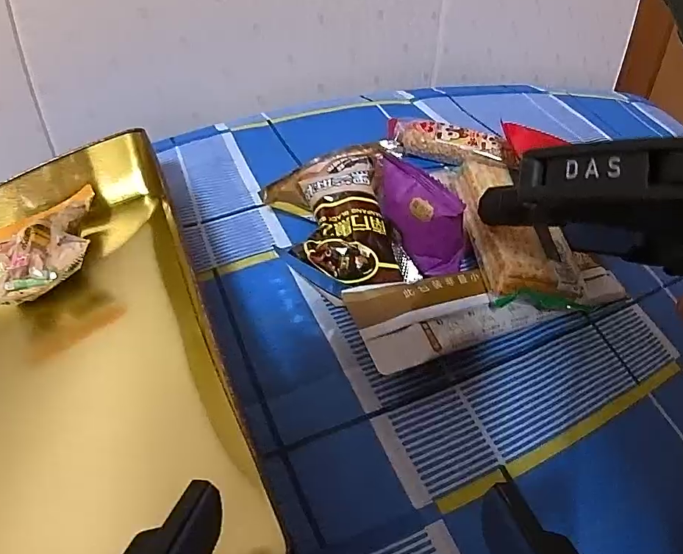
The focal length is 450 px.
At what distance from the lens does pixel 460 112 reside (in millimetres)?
391

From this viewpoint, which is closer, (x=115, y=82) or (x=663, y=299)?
(x=663, y=299)

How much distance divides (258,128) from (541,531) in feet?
1.146

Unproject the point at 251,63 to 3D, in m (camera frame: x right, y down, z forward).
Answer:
(-0.083, -0.202, 0.382)

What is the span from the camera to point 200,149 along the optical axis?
0.334 meters

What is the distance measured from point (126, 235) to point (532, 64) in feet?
1.704

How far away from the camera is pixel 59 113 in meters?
0.323

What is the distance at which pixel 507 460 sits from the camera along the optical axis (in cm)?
16.5

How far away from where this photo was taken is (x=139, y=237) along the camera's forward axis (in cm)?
26.2

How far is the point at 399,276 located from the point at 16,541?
0.699ft

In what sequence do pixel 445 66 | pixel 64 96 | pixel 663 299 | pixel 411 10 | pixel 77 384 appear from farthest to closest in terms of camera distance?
pixel 445 66, pixel 411 10, pixel 64 96, pixel 663 299, pixel 77 384

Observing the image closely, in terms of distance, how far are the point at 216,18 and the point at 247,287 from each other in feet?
0.873

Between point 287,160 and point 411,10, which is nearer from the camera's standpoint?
point 287,160

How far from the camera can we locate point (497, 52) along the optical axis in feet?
1.571

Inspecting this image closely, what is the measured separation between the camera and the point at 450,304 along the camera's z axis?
195 millimetres

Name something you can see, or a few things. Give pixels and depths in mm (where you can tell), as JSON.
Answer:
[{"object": "brown chocolate wrapper", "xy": [355, 229], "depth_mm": 213}, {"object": "clear snack bag", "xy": [39, 255]}, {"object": "tan-white bag", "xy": [427, 310], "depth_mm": 192}, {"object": "gold tin box", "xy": [9, 442], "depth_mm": 163}]

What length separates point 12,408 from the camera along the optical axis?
17.7cm

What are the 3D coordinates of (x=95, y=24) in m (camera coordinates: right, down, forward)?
(-0.198, -0.220, 0.290)
